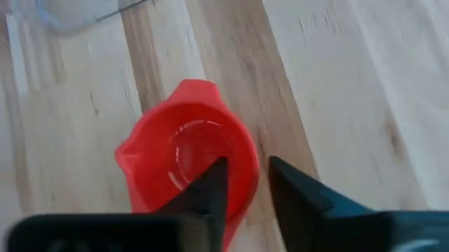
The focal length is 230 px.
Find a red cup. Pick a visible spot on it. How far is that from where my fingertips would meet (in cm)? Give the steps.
Where the fingertips would meet: at (251, 165), depth ≈ 10.9 cm
Red cup: at (189, 132), depth ≈ 12.1 cm
Forward = object depth - fingertip depth = 12.1 - 10.9 = 1.2 cm
Right of the fingertips ≈ -3.1 cm
Down from the fingertips ≈ -1.5 cm
Straight-line distance = √(forward² + right² + down²) = √(1.2² + (-3.1)² + (-1.5)²) = 3.6 cm
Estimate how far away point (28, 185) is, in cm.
15.0
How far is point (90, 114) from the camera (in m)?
0.146
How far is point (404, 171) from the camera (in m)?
0.111
